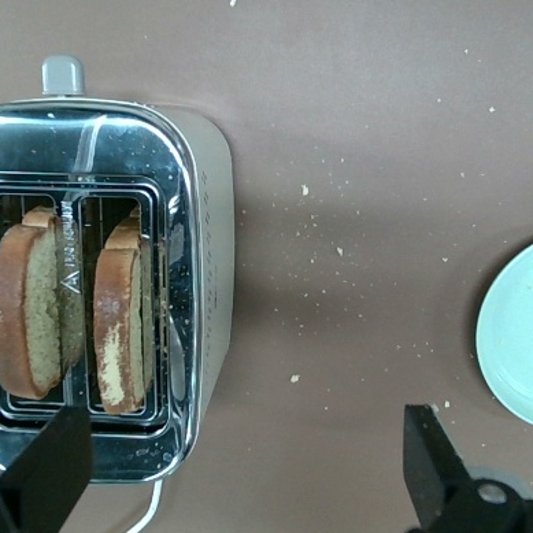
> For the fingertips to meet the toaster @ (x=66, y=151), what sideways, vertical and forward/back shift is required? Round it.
left 11cm, then up 9cm, then forward 15cm
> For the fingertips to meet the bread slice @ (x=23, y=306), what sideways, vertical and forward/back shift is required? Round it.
left 13cm, then up 0cm, then forward 11cm
